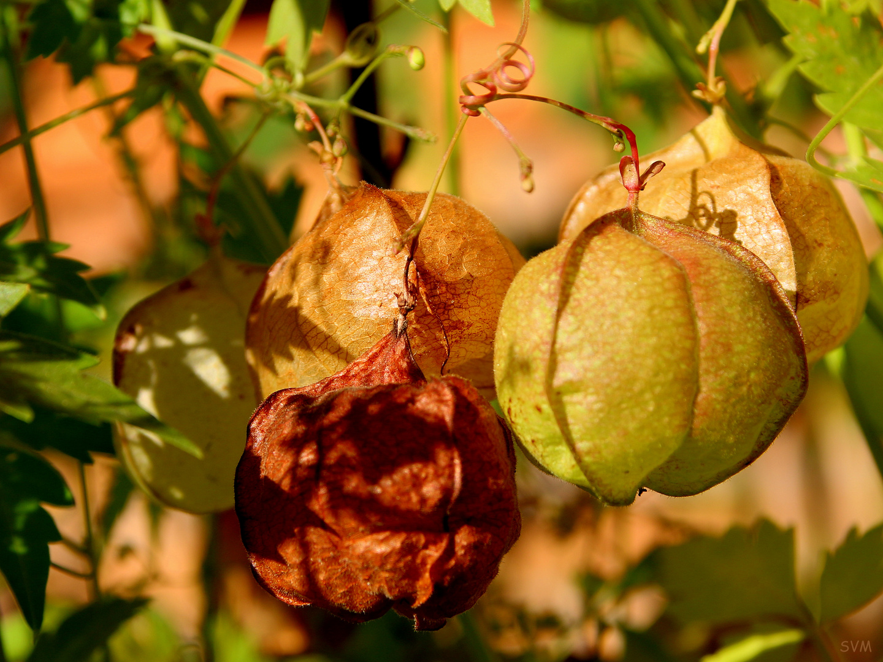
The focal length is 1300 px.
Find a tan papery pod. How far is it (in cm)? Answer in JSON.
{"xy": [755, 220], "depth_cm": 13.2}
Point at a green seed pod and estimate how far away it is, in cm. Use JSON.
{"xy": [647, 357], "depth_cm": 11.5}
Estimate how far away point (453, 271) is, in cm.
13.2
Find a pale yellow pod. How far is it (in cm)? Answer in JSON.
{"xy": [190, 384], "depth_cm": 15.0}
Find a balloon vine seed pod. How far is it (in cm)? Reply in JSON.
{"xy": [379, 491], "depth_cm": 11.6}
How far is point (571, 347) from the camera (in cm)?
11.6
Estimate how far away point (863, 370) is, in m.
0.17
